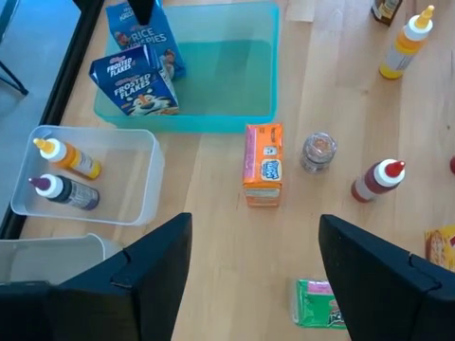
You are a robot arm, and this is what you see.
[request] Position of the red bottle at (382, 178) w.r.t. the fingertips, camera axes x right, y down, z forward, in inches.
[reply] (6.1, -0.5, 8.5)
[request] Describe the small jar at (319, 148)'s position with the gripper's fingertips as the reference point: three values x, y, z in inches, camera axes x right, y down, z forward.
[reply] (4.2, -2.0, 10.6)
